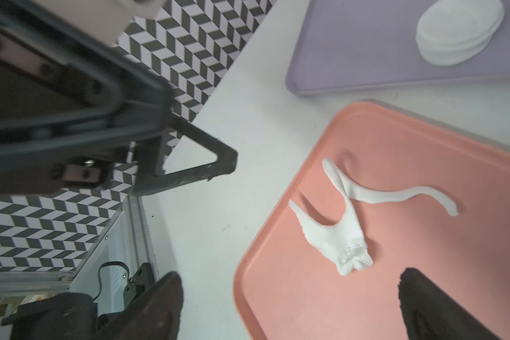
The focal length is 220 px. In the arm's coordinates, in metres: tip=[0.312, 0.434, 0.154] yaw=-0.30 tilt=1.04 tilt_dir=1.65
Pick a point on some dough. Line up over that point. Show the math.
Dough: at (338, 235)
Where the gripper would land: (355, 273)
Gap right in the picture ≈ -0.009 m
Gap up in the picture ≈ 0.031 m
Picture right, in the arm's axes = (cos(yaw), sin(yaw)) = (cos(-0.30), sin(-0.30)) = (0.955, -0.296)
Picture up, in the arm's axes = (-sin(yaw), cos(yaw)) = (0.296, 0.955)
Move = gap right × picture right + gap up × picture up = -0.009 × (0.955, -0.296) + 0.031 × (0.296, 0.955) = (0.001, 0.032) m
New position = tip + move = (0.312, 0.434) + (0.001, 0.032) = (0.313, 0.466) m
Distance to move = √(0.001² + 0.032²) = 0.032 m
Lined up to begin with (within 0.02 m)? 0.032 ≥ 0.02, so no
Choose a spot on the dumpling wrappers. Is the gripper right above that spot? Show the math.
Dumpling wrappers: at (457, 31)
Where the gripper would land: (355, 273)
Gap right in the picture ≈ 0.127 m
Gap up in the picture ≈ 0.186 m
Picture right, in the arm's axes = (cos(yaw), sin(yaw)) = (cos(-0.30), sin(-0.30)) = (0.955, -0.296)
Picture up, in the arm's axes = (-sin(yaw), cos(yaw)) = (0.296, 0.955)
Move = gap right × picture right + gap up × picture up = 0.127 × (0.955, -0.296) + 0.186 × (0.296, 0.955) = (0.176, 0.140) m
New position = tip + move = (0.312, 0.434) + (0.176, 0.140) = (0.488, 0.574) m
Distance to move = √(0.176² + 0.140²) = 0.225 m
Lined up (within 0.02 m)? 0.225 ≥ 0.02, so no
